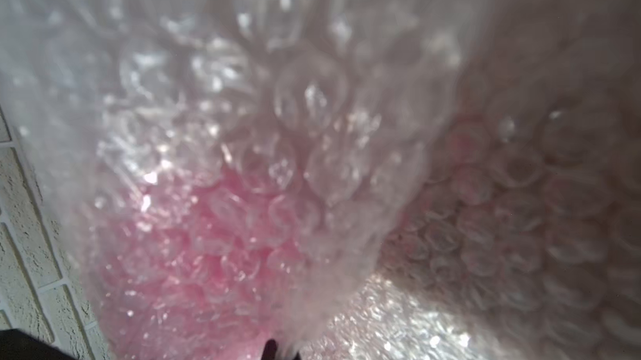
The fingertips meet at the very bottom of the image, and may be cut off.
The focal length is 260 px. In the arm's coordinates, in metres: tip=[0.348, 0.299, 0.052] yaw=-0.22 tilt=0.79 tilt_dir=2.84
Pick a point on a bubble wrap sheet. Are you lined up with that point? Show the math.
Bubble wrap sheet: pixel (538, 296)
Spot straight below the gripper: (339, 303)
Offset right in the picture ≈ 0.056 m
Offset up in the picture ≈ 0.038 m
Picture right, in the arm's axes = (cos(yaw), sin(yaw)) = (cos(-0.22), sin(-0.22)) = (0.976, -0.218)
Picture up, in the arm's axes = (-sin(yaw), cos(yaw)) = (0.218, 0.976)
Move = offset right × picture right + offset up × picture up = 0.056 × (0.976, -0.218) + 0.038 × (0.218, 0.976) = (0.063, 0.025) m
Goal = tip + move = (0.348, 0.299) + (0.063, 0.025) = (0.411, 0.324) m
Distance to move = √(0.063² + 0.025²) = 0.068 m
Lined up (within 0.02 m)? 0.068 ≥ 0.02, so no
